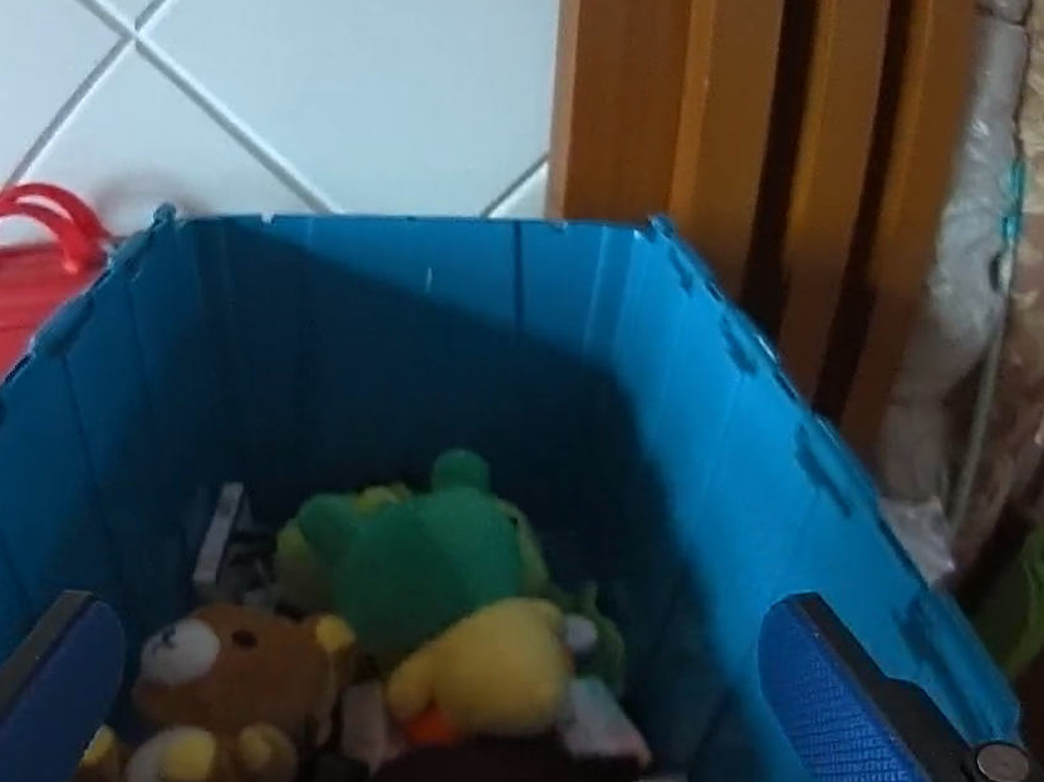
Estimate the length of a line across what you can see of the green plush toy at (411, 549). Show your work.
Physical size ~ 12.0 cm
Edge pixels: (330, 594), (499, 502)
Size in pixels = sqrt((499 - 330)**2 + (594 - 502)**2) = 192 px
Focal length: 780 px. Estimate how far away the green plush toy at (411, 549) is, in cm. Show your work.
Depth = focal length * physical size / size in pixels = 780 * 12.0 / 192 = 48.8 cm
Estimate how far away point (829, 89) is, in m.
0.694
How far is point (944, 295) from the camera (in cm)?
82.8
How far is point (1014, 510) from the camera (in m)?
1.021
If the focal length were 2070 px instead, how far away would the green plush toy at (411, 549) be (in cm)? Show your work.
Depth = focal length * physical size / size in pixels = 2070 * 12.0 / 192 = 129.4 cm
